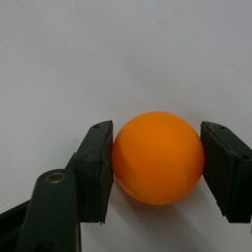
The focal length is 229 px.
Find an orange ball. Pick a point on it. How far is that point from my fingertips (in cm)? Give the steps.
Where the fingertips would meet: at (156, 139), depth ≈ 11.2 cm
Orange ball: at (157, 157), depth ≈ 7.3 cm
Forward = object depth - fingertip depth = 7.3 - 11.2 = -3.9 cm
Right of the fingertips ≈ -0.3 cm
Down from the fingertips ≈ 0.4 cm
Total distance = sqrt(forward^2 + right^2 + down^2) = sqrt((-3.9)^2 + (-0.3)^2 + 0.4^2) = 3.9 cm
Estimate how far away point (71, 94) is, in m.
0.130
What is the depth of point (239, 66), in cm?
14.4
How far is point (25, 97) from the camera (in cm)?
12.7
